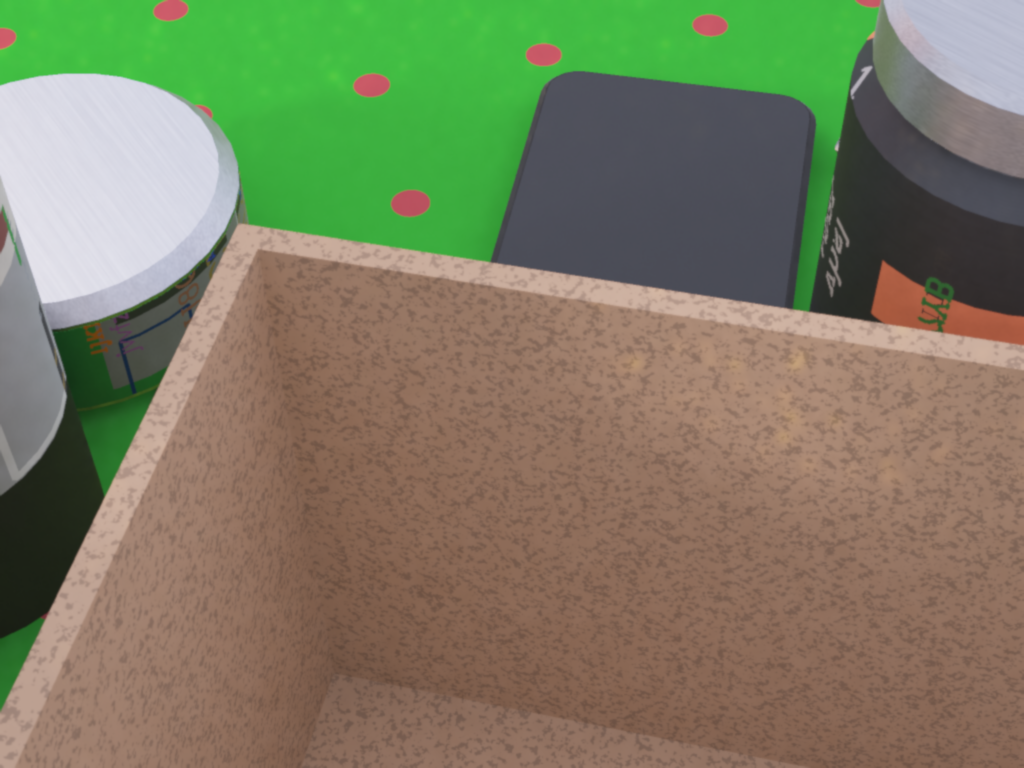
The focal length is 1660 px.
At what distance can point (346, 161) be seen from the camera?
0.431m

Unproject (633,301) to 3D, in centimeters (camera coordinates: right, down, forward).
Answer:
(1.7, -1.1, 23.2)

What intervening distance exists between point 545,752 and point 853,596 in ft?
0.251

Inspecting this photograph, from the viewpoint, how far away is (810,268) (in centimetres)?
40.4

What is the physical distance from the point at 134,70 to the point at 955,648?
285 mm

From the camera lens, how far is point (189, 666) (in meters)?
0.240

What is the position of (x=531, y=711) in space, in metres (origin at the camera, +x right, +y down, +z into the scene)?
(0.004, 0.063, 0.321)

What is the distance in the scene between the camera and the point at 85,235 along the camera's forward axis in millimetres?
364

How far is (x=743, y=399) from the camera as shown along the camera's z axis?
0.240 meters

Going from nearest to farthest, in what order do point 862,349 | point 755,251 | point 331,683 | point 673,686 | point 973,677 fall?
point 862,349 → point 973,677 → point 673,686 → point 331,683 → point 755,251

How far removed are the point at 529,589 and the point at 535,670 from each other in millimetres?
27

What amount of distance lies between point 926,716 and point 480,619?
0.080 m

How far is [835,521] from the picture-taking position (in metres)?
0.256

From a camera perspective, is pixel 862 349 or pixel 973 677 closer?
pixel 862 349

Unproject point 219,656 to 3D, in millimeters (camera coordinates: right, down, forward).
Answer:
(-45, 41, 253)

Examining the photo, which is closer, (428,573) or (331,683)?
(428,573)

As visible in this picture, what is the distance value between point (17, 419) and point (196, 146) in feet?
0.328

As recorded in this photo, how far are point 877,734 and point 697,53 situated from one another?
22.2cm

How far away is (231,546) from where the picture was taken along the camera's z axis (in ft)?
0.821

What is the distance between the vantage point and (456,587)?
294mm

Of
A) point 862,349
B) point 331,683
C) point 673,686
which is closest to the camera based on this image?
point 862,349

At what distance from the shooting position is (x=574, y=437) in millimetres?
255
